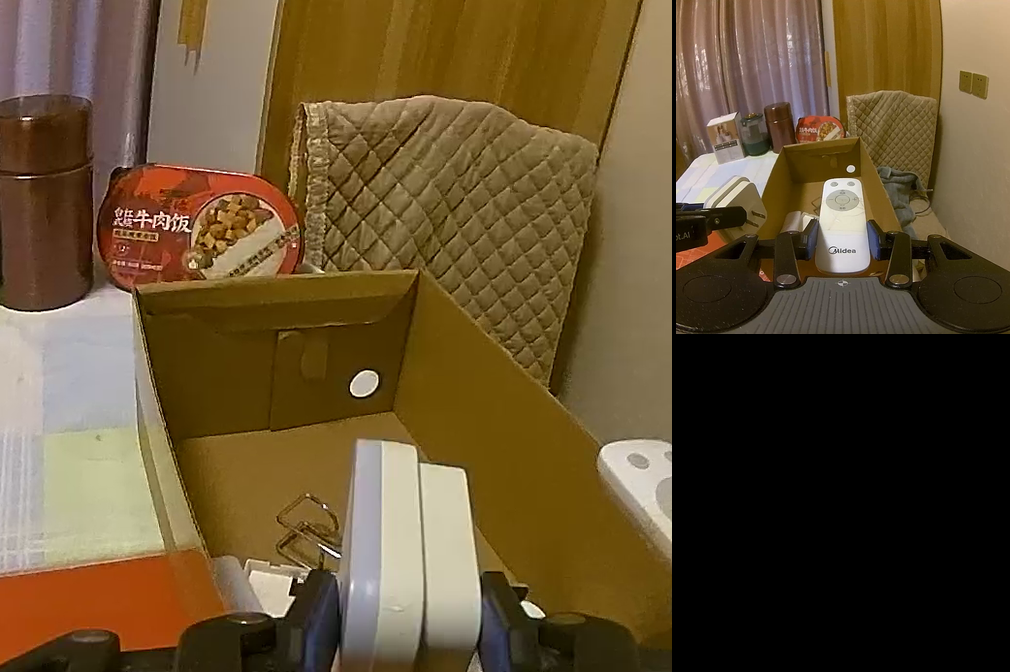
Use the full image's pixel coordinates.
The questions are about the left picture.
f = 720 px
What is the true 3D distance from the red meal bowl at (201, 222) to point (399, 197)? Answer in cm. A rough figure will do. 25
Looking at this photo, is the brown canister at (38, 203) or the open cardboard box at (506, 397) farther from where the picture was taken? brown canister
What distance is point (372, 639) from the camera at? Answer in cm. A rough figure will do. 12
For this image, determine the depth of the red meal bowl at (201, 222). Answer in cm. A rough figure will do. 70
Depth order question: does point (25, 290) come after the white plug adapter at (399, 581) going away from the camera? Yes
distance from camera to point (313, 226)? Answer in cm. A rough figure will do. 81
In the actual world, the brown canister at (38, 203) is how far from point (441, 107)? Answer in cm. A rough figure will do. 46
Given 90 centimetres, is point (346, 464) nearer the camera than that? Yes
